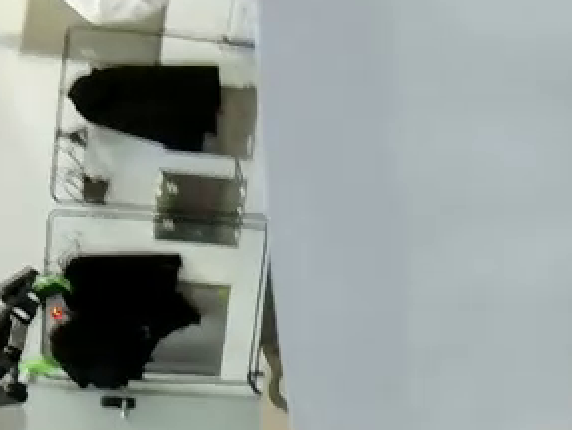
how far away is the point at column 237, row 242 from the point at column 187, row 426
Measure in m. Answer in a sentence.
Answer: The estimated distance from the point at column 237, row 242 to the point at column 187, row 426 is 1.36 m.
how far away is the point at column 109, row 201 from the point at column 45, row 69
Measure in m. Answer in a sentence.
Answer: The estimated distance from the point at column 109, row 201 to the point at column 45, row 69 is 0.93 m.
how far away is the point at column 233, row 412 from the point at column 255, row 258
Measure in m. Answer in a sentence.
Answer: The estimated distance from the point at column 233, row 412 to the point at column 255, row 258 is 1.12 m.
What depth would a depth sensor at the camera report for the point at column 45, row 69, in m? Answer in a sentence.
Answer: As far as I can tell, the point at column 45, row 69 is 4.30 m from the camera.
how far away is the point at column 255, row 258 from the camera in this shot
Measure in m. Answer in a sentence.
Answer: The point at column 255, row 258 has a depth from the camera of 4.74 m.
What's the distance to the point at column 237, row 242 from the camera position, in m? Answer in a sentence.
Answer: In this image, the depth of the point at column 237, row 242 is roughly 4.69 m.
